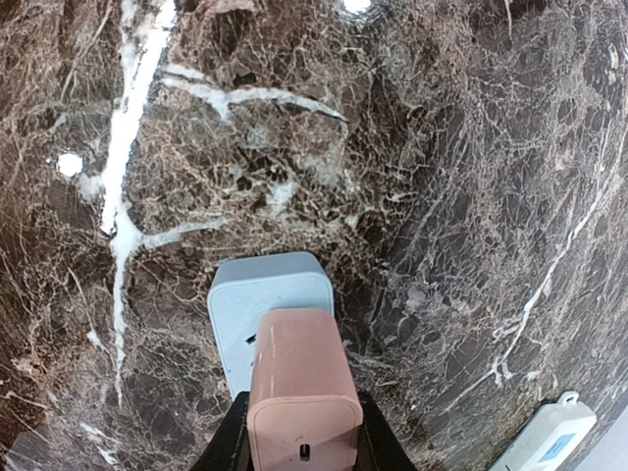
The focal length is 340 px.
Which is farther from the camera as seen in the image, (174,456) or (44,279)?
(174,456)

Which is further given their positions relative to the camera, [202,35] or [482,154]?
[482,154]

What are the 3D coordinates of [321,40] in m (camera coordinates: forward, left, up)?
(0.113, -0.006, 0.074)

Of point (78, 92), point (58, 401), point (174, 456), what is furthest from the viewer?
point (174, 456)

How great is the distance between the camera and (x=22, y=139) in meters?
0.105

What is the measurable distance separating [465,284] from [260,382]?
12.2 cm

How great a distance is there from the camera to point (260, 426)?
0.226 ft

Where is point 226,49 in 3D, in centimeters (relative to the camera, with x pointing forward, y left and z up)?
(11.0, 2.9, 6.9)

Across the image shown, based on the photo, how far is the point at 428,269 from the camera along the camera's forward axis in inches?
5.87

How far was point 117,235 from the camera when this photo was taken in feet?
0.409

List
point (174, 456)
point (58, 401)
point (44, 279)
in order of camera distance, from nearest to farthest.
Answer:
1. point (44, 279)
2. point (58, 401)
3. point (174, 456)

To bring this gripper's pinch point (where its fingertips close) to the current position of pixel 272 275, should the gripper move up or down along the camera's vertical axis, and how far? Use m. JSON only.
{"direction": "up", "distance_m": 0.039}

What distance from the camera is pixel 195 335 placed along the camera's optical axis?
0.470ft

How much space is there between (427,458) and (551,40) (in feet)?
0.924

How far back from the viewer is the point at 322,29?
112 millimetres

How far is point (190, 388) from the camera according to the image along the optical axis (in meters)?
0.152

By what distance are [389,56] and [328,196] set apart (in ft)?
0.205

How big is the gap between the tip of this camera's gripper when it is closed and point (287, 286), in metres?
0.040

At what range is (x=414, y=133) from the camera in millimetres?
129

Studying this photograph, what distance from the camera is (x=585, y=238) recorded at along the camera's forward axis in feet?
0.529

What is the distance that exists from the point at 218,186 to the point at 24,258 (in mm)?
104

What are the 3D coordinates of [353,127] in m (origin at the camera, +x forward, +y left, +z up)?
(0.125, -0.019, 0.042)

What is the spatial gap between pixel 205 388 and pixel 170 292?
5.6 centimetres

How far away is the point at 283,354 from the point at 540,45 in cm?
18.2

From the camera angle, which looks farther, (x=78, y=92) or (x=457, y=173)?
(x=457, y=173)

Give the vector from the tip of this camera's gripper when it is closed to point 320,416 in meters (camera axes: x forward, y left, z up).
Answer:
(-0.024, -0.003, 0.011)

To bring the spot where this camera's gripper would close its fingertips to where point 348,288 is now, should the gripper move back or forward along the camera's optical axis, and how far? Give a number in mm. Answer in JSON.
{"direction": "forward", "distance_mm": 53}
